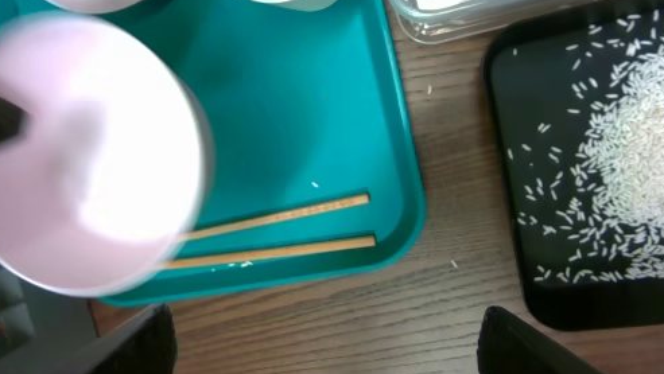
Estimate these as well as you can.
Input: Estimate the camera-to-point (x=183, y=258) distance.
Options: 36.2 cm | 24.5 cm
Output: 36.2 cm
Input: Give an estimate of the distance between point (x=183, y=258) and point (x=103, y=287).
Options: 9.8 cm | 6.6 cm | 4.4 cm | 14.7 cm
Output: 14.7 cm
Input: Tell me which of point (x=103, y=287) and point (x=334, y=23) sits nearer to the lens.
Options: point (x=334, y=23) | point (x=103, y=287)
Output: point (x=103, y=287)
